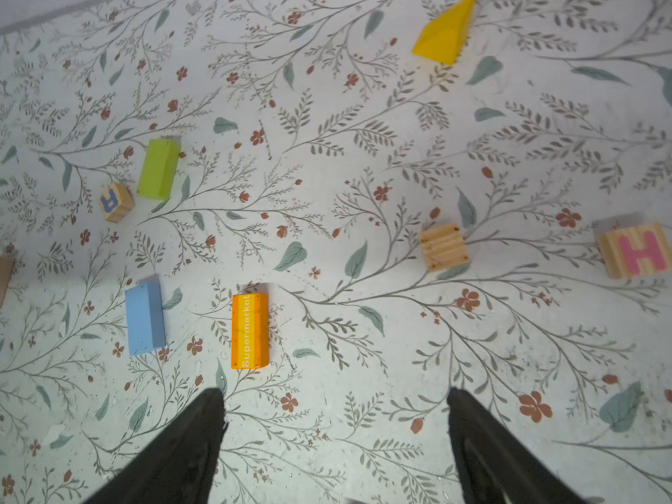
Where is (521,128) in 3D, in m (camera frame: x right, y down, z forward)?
(0.149, -0.093, 0.223)

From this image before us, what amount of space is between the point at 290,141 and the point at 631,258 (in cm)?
27.6

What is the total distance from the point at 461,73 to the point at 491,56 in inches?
1.06

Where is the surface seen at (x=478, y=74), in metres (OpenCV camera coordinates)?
(0.123, -0.144, 0.240)

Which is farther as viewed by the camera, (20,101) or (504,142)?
(20,101)

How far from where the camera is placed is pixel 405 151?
0.245 meters

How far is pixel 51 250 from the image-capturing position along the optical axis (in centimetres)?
34.0

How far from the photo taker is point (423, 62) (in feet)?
0.836

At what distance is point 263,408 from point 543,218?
10.42 inches

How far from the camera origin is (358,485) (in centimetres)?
21.4

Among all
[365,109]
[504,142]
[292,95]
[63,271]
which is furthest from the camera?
[63,271]

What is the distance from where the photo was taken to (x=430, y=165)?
0.238 m

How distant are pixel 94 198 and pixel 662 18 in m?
0.564

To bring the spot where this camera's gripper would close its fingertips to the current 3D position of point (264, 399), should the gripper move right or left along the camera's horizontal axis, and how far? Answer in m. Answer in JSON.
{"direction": "left", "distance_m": 0.060}

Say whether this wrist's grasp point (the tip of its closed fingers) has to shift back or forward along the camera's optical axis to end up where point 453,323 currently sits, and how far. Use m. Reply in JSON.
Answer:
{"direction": "forward", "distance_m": 0.119}

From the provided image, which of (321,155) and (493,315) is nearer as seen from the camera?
(493,315)

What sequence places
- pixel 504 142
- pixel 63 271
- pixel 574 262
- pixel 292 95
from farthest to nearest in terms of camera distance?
pixel 63 271 → pixel 292 95 → pixel 504 142 → pixel 574 262

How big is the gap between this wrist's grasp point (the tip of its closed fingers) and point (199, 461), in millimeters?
41

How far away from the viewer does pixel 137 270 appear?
301 millimetres

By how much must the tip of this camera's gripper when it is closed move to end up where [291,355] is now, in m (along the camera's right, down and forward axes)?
(-0.037, 0.034, 0.147)

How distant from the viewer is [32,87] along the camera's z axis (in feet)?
1.329

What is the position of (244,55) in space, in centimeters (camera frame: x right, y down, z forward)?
(-10.3, -20.7, 31.1)

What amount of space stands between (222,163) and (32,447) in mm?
341

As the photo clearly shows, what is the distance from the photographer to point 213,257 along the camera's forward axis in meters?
0.279

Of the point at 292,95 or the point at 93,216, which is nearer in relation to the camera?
the point at 292,95

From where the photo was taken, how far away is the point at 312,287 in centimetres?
24.7
